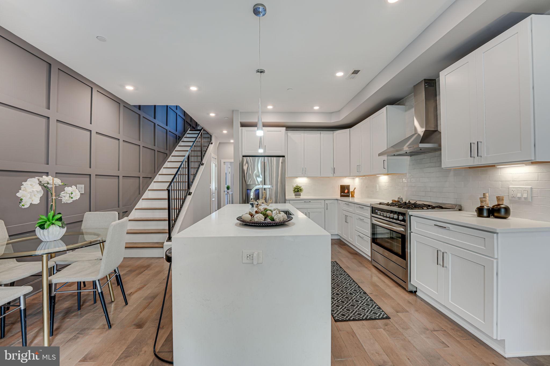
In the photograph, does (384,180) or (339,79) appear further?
(384,180)

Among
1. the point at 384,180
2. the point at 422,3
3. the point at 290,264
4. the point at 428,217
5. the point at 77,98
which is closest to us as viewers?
the point at 290,264

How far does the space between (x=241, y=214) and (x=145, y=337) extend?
51.5 inches

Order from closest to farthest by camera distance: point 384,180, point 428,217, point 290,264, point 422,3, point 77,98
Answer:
point 290,264
point 422,3
point 428,217
point 77,98
point 384,180

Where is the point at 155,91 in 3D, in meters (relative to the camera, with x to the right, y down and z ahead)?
(-1.96, -1.51, 3.91)

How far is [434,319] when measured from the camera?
7.14ft

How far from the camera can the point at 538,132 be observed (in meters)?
1.70

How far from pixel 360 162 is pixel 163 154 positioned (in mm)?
4755

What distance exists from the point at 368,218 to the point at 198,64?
3.27m

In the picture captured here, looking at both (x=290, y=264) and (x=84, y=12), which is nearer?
(x=290, y=264)

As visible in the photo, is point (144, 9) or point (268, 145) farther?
point (268, 145)

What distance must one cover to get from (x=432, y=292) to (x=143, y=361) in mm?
2578

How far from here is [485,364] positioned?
1622 mm

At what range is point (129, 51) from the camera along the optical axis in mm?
2695

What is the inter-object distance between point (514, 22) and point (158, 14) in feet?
10.0

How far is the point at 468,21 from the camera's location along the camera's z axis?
1.96 m

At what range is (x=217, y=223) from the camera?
1.98 m

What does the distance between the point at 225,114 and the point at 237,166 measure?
1.23 meters

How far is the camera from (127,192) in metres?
4.61

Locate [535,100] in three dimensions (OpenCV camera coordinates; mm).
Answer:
(1867, -592, 1702)

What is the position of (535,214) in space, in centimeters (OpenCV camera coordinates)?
(219, 27, 199)

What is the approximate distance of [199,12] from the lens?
2.11 m

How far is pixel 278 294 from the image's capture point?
1544mm
